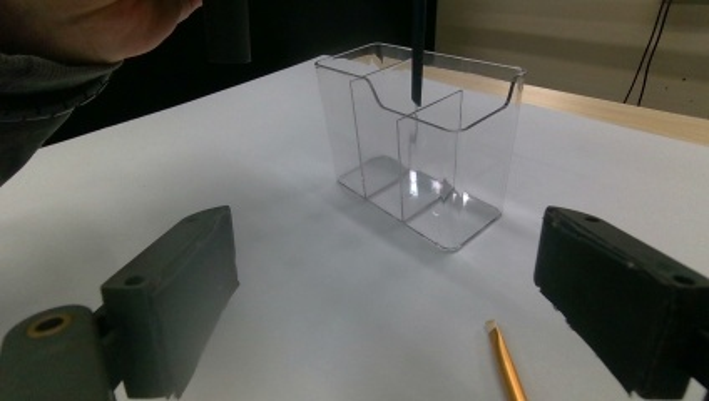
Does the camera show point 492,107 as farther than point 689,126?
No

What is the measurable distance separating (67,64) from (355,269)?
0.610 feet

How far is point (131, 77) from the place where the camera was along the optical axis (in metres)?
0.757

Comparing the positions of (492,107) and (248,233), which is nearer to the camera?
(492,107)

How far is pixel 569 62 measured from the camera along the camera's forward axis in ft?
4.312

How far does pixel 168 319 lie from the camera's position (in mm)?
63

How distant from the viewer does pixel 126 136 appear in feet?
1.498

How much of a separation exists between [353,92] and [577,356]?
0.186 meters

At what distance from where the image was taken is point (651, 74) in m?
1.160

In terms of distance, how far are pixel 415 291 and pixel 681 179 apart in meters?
0.218

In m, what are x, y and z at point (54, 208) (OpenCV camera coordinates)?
(-0.278, 0.007, 0.334)

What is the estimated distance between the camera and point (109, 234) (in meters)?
0.290

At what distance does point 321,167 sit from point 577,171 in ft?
0.693

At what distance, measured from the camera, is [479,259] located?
22.3 cm

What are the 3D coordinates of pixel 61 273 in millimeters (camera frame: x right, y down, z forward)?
(-210, 53, 259)

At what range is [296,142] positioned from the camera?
1.253 ft

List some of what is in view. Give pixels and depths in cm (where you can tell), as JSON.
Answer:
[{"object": "holder", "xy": [435, 157], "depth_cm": 19.7}, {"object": "dark pen", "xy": [418, 50]}, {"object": "gold pen", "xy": [505, 365], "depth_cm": 16.2}]

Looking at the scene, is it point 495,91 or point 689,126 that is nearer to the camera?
point 495,91
